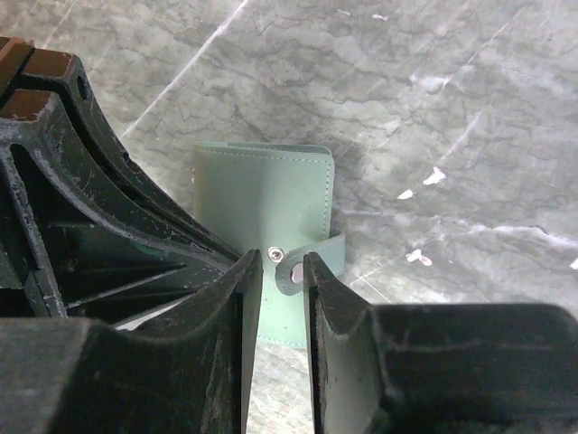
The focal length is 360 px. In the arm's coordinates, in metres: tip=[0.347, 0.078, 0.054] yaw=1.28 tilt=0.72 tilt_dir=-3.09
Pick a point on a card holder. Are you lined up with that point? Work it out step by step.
Card holder: pixel (264, 196)
Going straight down, the gripper lands at: (305, 237)
Offset right in the picture ≈ -0.021 m
Offset up in the picture ≈ 0.020 m
Picture right, in the arm's axes = (cos(yaw), sin(yaw)) = (cos(1.28), sin(1.28)) = (0.287, 0.958)
Picture up, in the arm's axes = (-sin(yaw), cos(yaw)) = (-0.958, 0.287)
Move = offset right * picture right + offset up * picture up = -0.021 * (0.287, 0.958) + 0.020 * (-0.958, 0.287) = (-0.025, -0.014) m
Goal = tip + move = (0.347, 0.078) + (-0.025, -0.014) = (0.322, 0.064) m
Length of the move = sqrt((-0.025)^2 + (-0.014)^2) = 0.029 m
Lined up (within 0.02 m)? 0.029 >= 0.02, so no
